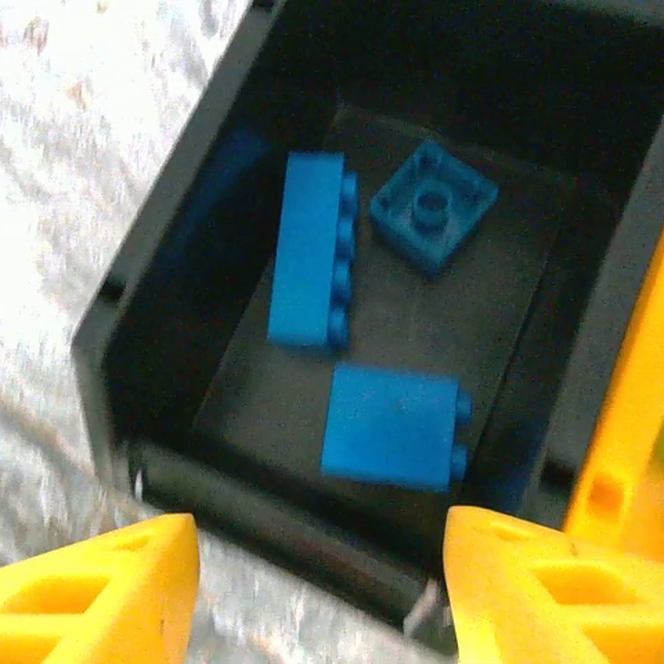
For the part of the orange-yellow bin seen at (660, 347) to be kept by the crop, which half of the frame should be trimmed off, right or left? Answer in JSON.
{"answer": "left"}

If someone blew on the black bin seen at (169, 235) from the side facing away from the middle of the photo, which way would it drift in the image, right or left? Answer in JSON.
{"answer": "right"}

